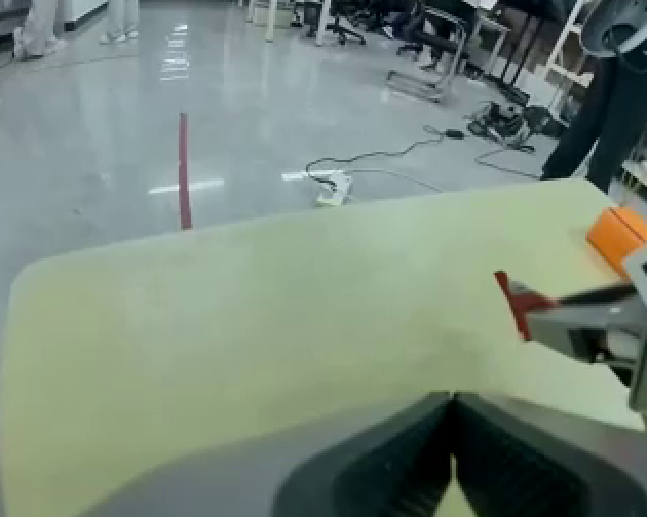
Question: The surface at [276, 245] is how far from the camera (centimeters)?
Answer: 31.6 centimeters

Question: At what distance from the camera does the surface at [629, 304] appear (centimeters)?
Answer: 11.4 centimeters

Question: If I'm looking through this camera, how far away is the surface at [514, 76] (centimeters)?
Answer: 282.4 centimeters

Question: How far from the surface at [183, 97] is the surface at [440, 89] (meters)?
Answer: 1.844 meters

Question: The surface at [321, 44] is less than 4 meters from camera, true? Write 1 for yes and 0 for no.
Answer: 1

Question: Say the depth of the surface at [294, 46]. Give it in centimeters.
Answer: 253.7 centimeters

